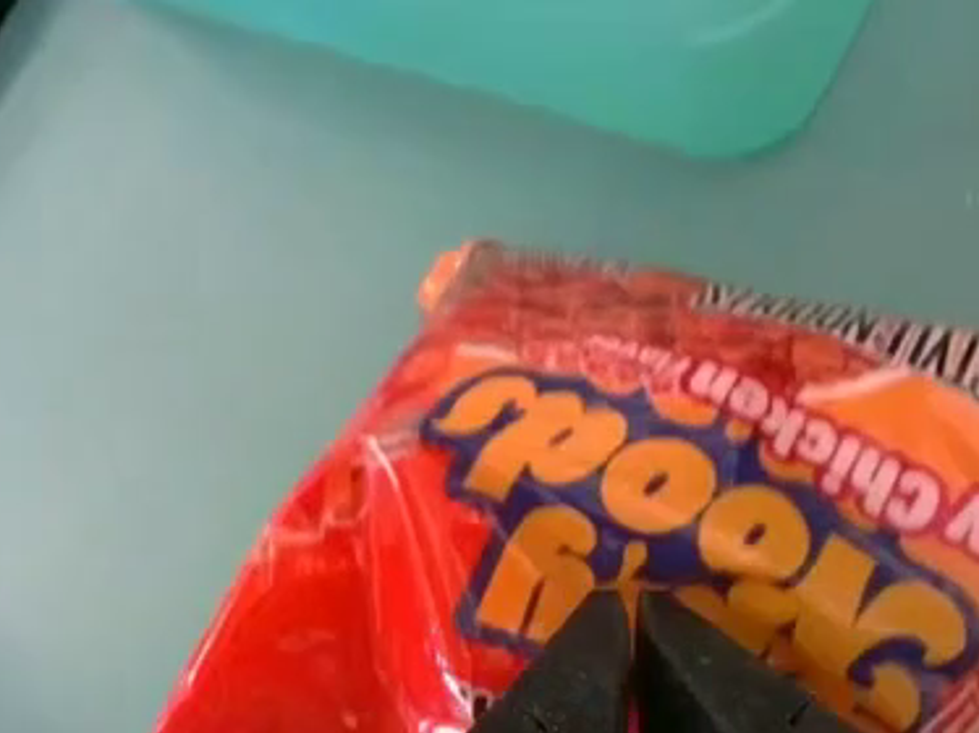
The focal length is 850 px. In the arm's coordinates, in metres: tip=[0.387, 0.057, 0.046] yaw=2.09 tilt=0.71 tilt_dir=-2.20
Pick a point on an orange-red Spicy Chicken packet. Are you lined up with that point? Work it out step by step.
Orange-red Spicy Chicken packet: pixel (807, 561)
Spot straight below the gripper: (707, 660)
Error right in the image ≈ 0.023 m
Error up in the image ≈ 0.008 m
Image right, in the arm's axes = (cos(yaw), sin(yaw)) = (cos(2.09), sin(2.09)) = (-0.496, 0.868)
Image up, in the arm's axes = (-sin(yaw), cos(yaw)) = (-0.868, -0.496)
Move = error right × image right + error up × image up = 0.023 × (-0.496, 0.868) + 0.008 × (-0.868, -0.496) = (-0.018, 0.016) m
Goal = tip + move = (0.387, 0.057) + (-0.018, 0.016) = (0.369, 0.073) m
Distance to move = √((-0.018)² + 0.016²) = 0.024 m
Lined up (within 0.02 m)? 0.024 ≥ 0.02, so no
